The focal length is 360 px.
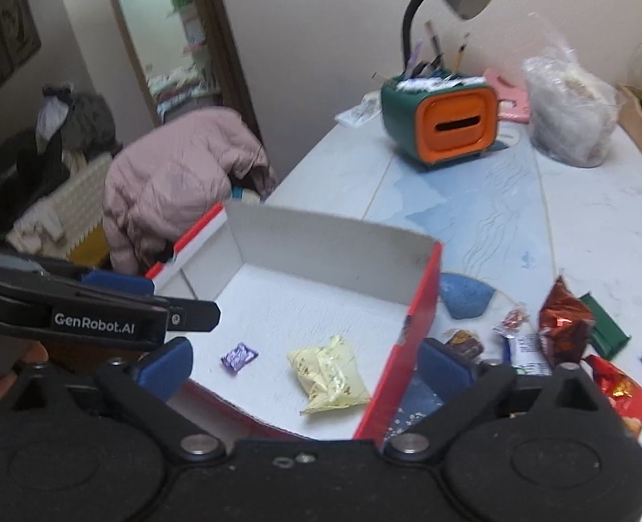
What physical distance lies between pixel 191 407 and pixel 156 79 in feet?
14.02

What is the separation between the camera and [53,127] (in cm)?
141.4

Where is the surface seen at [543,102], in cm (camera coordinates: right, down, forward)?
(42.4, -29.8, 53.2)

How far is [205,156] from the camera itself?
98.5cm

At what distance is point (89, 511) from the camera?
0.110 ft

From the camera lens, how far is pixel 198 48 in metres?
2.54

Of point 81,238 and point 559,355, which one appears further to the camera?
point 81,238

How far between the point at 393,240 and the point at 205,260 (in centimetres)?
23.0

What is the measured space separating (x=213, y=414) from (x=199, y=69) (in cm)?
325.6

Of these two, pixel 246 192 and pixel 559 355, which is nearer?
pixel 559 355

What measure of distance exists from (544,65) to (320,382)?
2.205ft

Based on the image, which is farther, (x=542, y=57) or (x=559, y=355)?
(x=542, y=57)

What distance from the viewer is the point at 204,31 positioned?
2.19 m

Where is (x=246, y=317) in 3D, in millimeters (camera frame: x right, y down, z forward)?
(-92, 70, 431)

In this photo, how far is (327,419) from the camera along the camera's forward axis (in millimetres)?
318

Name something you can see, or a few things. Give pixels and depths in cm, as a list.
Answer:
- small purple candy (238, 357): 38.2 cm
- brown foil bag (563, 320): 27.7 cm
- pale yellow snack bag (331, 375): 31.2 cm

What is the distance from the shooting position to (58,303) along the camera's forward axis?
0.10m

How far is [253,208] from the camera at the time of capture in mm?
423
